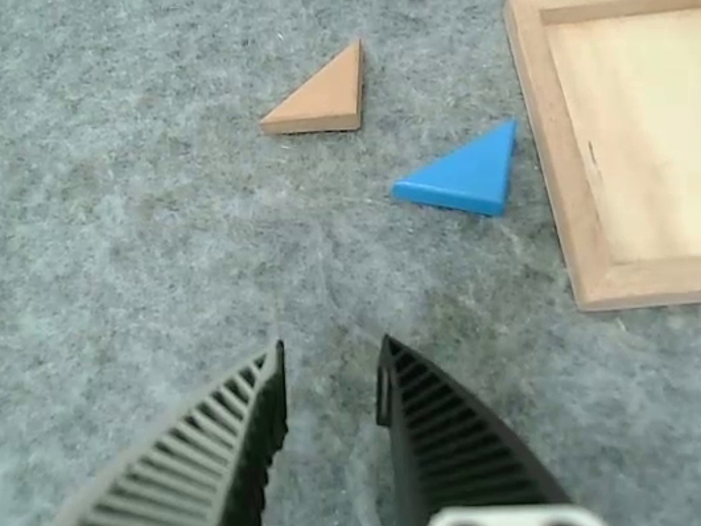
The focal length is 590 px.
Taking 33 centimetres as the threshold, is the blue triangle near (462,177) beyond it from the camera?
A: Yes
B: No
B
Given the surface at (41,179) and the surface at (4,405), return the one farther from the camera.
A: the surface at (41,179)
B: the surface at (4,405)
A
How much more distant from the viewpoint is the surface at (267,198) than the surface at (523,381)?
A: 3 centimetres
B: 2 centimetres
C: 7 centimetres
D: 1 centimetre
A
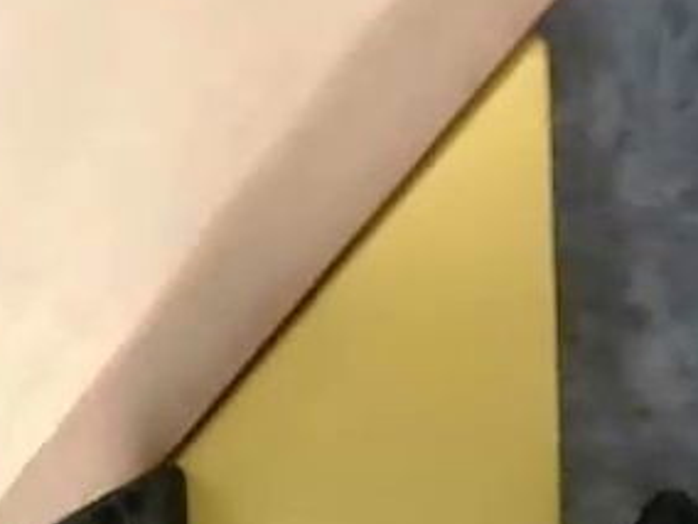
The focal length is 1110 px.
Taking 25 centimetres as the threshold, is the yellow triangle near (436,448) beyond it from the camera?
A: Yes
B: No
B
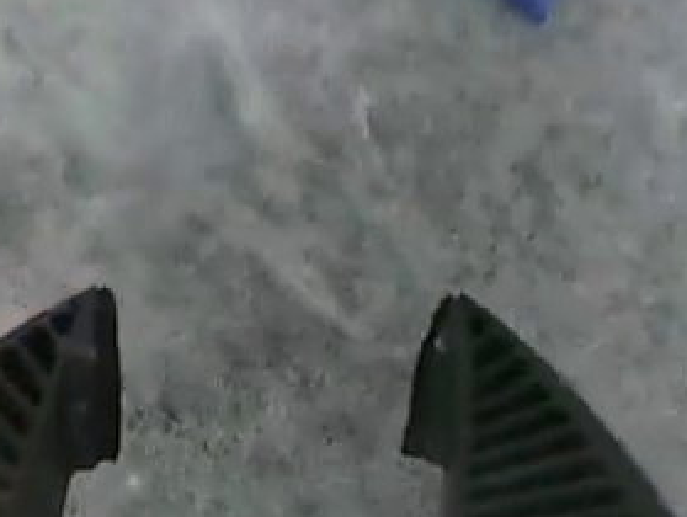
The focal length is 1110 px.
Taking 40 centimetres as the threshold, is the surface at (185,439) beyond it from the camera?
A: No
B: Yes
A
